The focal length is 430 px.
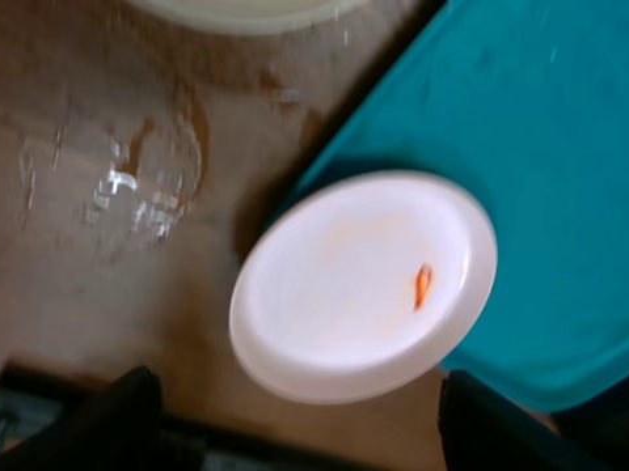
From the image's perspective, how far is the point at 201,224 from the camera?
0.863 ft

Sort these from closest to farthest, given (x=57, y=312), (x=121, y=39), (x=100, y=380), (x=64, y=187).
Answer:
(x=121, y=39)
(x=64, y=187)
(x=57, y=312)
(x=100, y=380)

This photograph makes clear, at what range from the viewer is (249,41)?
20.9cm

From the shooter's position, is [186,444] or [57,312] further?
[186,444]

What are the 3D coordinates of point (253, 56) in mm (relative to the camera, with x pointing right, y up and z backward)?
(-31, 90, -213)

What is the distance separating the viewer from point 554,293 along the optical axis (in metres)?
0.357

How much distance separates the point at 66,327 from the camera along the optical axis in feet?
0.957

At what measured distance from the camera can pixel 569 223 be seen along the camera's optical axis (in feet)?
1.028

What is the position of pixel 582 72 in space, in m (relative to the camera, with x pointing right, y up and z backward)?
(0.154, 0.094, -0.247)

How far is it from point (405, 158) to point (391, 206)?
30 millimetres

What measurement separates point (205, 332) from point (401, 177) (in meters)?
0.184

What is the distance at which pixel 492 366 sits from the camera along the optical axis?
40.5cm

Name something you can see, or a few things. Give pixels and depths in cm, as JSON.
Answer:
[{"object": "tray", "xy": [575, 144], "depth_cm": 27.5}]

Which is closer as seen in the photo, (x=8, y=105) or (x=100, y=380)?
(x=8, y=105)

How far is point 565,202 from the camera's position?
0.301m

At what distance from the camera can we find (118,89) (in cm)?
21.0

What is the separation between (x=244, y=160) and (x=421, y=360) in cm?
21.2

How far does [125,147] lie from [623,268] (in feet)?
1.263
